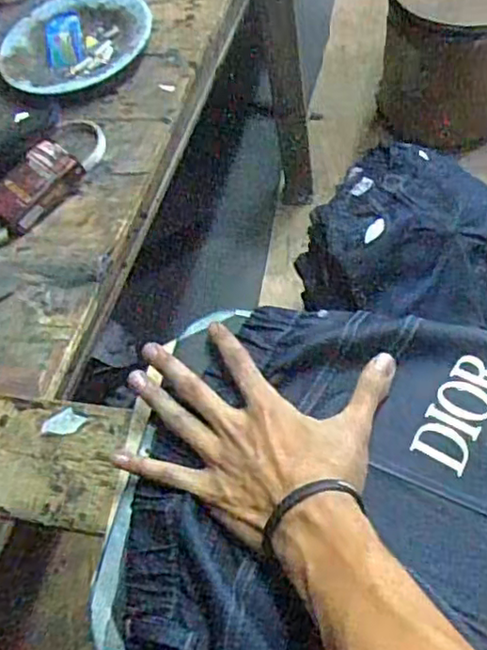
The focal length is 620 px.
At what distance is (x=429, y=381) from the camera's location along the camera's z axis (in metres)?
0.45

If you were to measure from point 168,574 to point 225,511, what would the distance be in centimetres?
5.1

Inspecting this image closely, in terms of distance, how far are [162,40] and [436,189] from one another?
0.54 meters

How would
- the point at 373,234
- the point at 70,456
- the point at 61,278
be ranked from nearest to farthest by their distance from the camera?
1. the point at 70,456
2. the point at 61,278
3. the point at 373,234

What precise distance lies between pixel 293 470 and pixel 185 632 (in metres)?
0.11

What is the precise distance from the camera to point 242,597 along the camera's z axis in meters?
0.38

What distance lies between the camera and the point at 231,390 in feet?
1.51

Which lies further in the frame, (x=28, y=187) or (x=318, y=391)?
(x=28, y=187)

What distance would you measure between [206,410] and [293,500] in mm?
95

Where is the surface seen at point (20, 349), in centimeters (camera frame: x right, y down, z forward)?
(-20.2, 2.2, 57.4)

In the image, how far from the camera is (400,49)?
1.64 meters

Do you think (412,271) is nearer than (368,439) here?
No

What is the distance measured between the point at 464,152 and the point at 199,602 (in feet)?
4.97

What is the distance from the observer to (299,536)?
35.6 centimetres

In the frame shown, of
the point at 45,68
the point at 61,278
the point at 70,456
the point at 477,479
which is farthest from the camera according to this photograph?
the point at 45,68

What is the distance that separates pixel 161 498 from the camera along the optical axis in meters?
0.43

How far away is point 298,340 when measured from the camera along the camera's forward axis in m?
0.47

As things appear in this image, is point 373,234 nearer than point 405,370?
No

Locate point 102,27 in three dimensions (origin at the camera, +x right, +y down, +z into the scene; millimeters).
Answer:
(-181, -382, 782)

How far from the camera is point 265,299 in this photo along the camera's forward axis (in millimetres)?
1543

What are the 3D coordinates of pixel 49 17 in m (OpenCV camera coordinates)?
(-0.257, -0.407, 0.806)

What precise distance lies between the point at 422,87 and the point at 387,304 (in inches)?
37.74

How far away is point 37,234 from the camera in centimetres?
64.1
